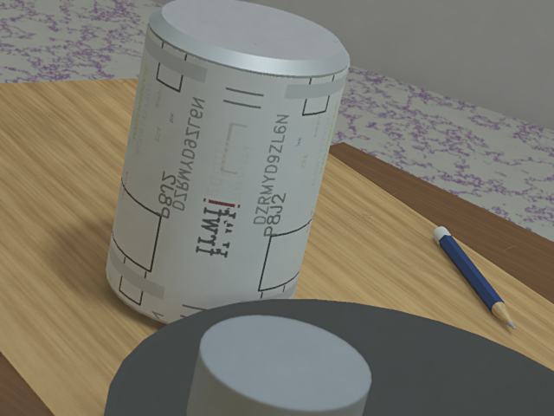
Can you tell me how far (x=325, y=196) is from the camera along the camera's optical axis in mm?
626

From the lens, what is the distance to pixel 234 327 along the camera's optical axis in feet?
0.752

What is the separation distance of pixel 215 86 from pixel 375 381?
11.8 centimetres

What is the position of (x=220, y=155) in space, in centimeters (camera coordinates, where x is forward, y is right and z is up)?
(44.7, -2.0, 1.8)

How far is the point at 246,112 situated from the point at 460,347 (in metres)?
0.116

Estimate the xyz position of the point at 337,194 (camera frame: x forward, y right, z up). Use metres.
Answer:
(0.631, 0.029, 0.007)

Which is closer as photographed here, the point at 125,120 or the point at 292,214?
the point at 292,214

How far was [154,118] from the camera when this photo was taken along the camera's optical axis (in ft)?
1.493

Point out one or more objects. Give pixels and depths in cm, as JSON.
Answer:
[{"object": "can", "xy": [222, 157], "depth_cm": 44.7}]

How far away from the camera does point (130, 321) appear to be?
48.0cm

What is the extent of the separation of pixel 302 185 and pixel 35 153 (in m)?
0.183

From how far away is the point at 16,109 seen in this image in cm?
64.5

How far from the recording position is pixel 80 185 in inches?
22.83

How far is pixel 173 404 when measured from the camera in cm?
40.9

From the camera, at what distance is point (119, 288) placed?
48.4 centimetres

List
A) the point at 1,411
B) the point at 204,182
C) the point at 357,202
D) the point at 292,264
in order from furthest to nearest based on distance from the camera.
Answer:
the point at 357,202
the point at 292,264
the point at 204,182
the point at 1,411

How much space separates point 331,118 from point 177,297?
86 mm

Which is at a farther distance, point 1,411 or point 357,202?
point 357,202
